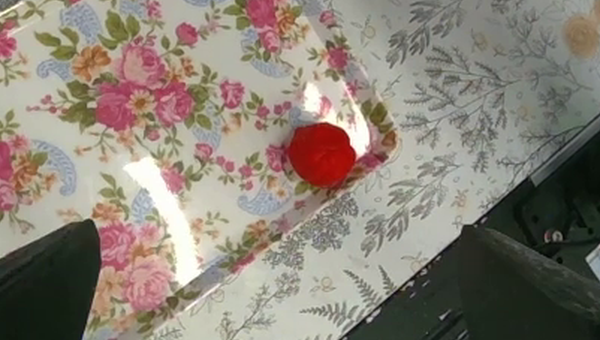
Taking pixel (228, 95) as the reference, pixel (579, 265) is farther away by 10 cm.
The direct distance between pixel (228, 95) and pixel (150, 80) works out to 5 cm.
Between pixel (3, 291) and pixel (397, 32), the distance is 43 cm.
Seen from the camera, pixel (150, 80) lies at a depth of 42 cm.
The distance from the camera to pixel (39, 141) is 39 cm.
